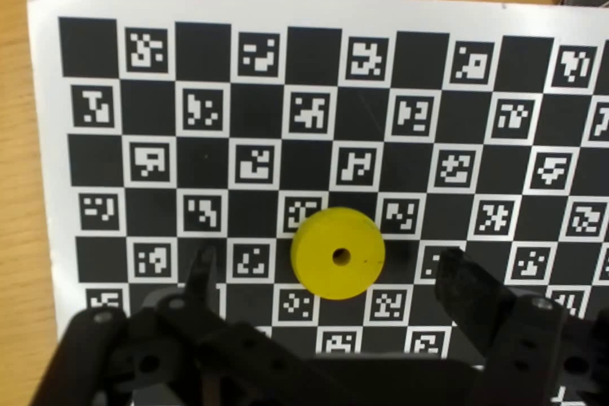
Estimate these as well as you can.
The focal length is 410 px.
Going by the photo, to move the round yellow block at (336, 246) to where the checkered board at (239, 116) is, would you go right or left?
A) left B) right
A
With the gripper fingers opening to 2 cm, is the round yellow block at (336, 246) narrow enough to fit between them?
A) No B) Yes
A
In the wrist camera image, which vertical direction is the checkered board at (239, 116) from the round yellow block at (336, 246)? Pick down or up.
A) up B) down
A
